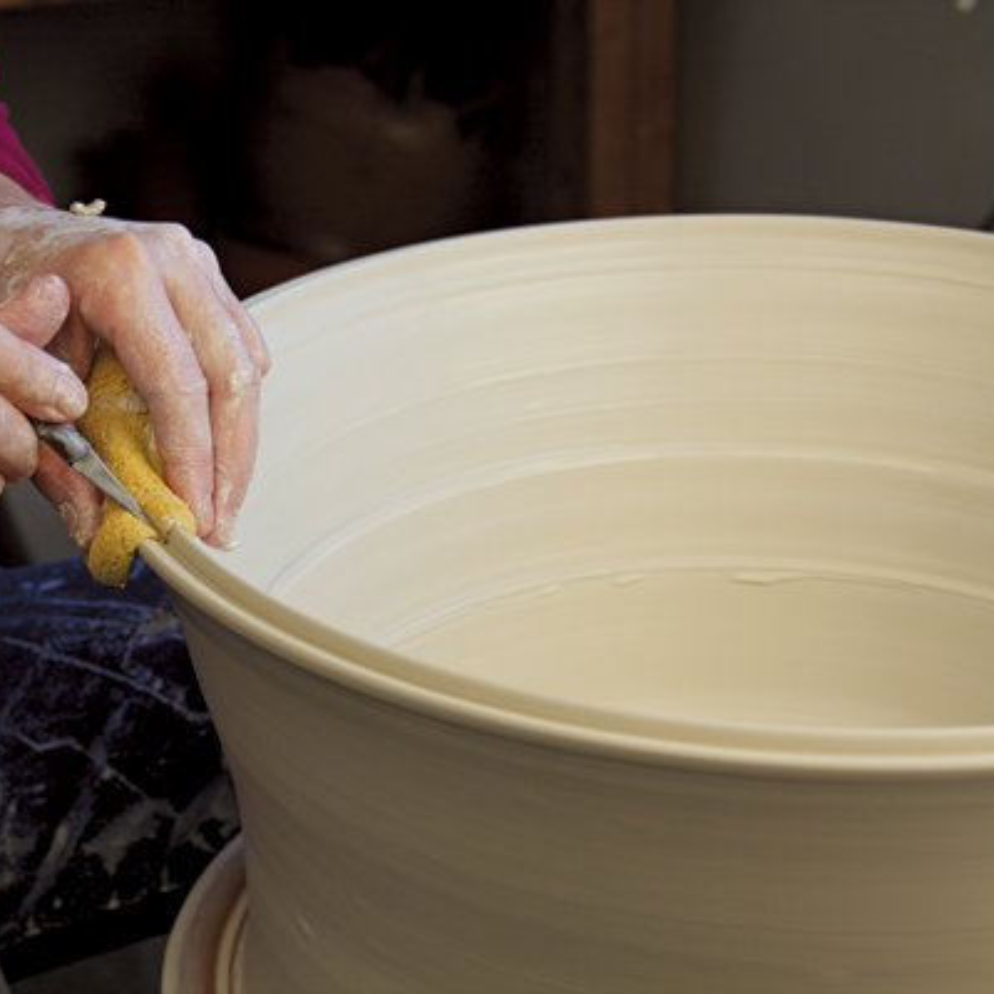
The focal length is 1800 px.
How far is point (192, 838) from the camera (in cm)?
81.2
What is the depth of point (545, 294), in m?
0.787
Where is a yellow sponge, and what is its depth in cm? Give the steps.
Position in the image: (132, 470)
Edges: (110, 349), (123, 585)
Size in the image = √((123 − 110)² + (585 − 349)²) = 236 px
Real size ≈ 8.4 cm
Depth = focal length × real size / size in the image = 1800 × 8.4 / 236 = 64.1 cm
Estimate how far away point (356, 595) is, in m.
0.736
